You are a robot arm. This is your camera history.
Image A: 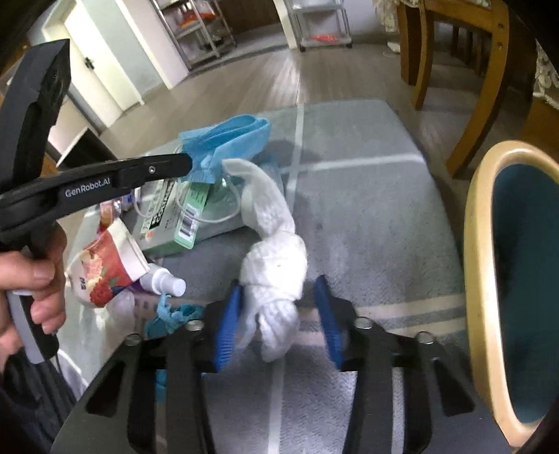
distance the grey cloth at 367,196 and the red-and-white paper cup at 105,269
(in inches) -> 8.4
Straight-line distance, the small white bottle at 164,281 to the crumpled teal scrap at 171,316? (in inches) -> 1.5
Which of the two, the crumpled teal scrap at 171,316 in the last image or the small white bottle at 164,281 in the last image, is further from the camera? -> small white bottle
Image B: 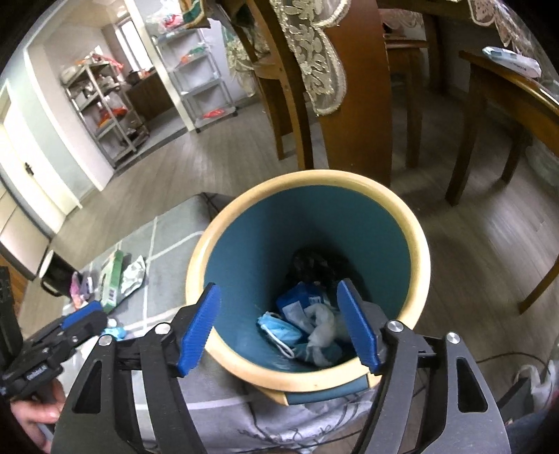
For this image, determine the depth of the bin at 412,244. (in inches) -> 7.2
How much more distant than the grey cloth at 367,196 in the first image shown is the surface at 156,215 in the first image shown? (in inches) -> 1.0
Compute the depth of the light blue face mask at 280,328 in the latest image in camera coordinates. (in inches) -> 12.7
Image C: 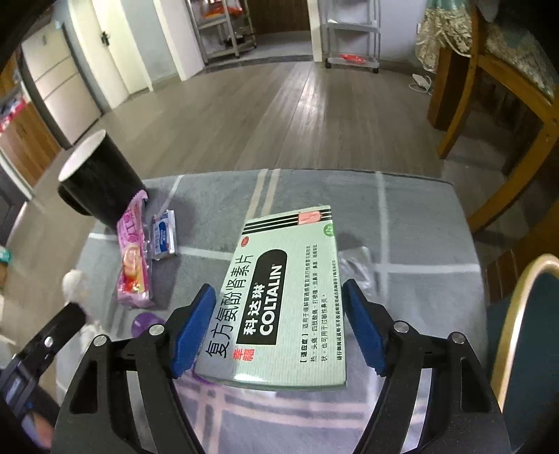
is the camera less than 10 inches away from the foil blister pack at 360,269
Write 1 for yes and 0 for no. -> 1
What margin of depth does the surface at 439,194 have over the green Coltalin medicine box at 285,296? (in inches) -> 3.4
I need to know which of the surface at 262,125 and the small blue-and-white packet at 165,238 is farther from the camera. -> surface at 262,125
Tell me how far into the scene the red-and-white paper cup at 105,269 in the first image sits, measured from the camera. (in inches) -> 5.1
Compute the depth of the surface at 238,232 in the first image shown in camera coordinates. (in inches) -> 6.5
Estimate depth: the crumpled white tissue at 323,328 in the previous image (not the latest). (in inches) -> 12.0
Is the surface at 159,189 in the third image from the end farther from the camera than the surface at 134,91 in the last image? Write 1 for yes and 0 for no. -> 0
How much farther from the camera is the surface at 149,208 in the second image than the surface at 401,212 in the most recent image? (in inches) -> 28.9
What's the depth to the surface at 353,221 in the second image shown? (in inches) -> 11.5
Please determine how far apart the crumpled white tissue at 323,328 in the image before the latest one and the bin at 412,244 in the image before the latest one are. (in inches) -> 7.7
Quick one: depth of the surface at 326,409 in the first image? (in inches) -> 3.5
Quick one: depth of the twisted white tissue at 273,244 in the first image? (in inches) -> 4.7
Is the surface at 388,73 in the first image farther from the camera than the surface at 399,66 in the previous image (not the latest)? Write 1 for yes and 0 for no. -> 1
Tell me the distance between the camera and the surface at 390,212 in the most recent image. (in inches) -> 7.5
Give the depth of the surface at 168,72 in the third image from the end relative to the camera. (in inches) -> 53.5
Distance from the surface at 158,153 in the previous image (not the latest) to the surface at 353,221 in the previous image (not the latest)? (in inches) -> 66.7
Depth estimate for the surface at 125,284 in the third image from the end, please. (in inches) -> 5.1
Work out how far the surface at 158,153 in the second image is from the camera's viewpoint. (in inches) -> 57.1
